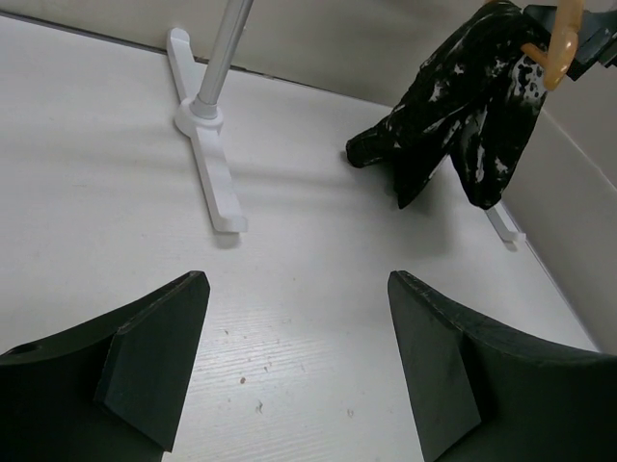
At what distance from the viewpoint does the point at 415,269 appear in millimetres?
516

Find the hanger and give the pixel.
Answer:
(558, 43)

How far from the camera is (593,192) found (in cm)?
65.0

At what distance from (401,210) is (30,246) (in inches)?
18.27

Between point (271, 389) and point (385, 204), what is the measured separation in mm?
335

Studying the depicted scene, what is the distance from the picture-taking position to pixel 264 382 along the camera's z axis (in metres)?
0.340

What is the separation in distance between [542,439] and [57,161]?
0.454 m

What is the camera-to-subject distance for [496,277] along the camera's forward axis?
0.586 m

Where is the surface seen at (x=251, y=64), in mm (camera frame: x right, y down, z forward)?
(-104, -297, 648)

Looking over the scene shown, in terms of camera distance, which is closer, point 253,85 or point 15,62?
point 15,62

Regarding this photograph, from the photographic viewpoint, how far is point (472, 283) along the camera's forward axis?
550 mm

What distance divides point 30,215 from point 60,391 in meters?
0.351

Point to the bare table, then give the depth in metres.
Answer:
(308,318), 0.400 metres

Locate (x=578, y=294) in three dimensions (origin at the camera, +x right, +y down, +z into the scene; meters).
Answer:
(0.478, 0.103, 0.666)

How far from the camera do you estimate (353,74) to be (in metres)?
0.731

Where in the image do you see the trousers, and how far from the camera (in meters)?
(464, 115), 0.494 meters

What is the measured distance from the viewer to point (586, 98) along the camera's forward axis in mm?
659

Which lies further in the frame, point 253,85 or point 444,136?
point 253,85

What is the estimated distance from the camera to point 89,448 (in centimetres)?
7.5
